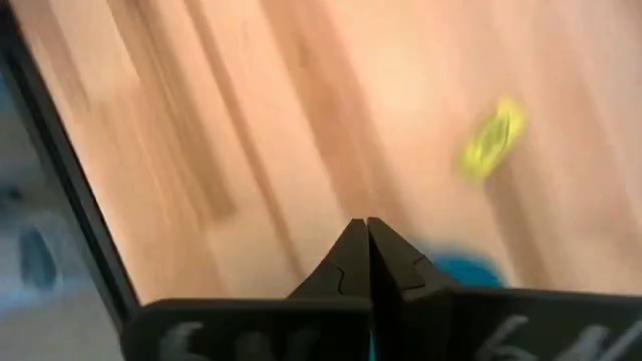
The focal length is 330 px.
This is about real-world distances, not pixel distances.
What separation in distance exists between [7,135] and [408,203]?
0.25m

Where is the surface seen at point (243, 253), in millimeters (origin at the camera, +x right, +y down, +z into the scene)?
(-53, 45, 207)

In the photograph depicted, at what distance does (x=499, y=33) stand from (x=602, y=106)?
0.289ft

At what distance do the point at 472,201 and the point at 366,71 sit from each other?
0.11m

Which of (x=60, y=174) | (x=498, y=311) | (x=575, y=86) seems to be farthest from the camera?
(x=575, y=86)

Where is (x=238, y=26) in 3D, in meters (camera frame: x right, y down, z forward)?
(-0.054, -0.095, 0.200)

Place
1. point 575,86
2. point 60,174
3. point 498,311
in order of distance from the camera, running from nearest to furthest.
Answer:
1. point 498,311
2. point 60,174
3. point 575,86

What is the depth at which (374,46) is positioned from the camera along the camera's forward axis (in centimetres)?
20.7

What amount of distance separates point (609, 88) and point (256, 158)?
0.793ft

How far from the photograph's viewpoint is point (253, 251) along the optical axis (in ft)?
0.68

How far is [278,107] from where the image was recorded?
0.20m

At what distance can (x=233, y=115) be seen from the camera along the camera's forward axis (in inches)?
7.97

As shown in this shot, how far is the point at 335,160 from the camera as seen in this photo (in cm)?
20.8

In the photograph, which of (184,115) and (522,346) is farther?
(184,115)

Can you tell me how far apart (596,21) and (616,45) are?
0.85 inches

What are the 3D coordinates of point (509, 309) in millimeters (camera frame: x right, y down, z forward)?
(19, 14, 34)

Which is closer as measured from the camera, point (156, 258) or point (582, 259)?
point (156, 258)

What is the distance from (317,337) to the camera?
0.04 meters

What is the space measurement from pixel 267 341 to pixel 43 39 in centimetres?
24.7

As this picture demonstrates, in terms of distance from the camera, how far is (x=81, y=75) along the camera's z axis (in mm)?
194

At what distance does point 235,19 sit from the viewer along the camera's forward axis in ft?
0.65

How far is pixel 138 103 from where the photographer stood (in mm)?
198
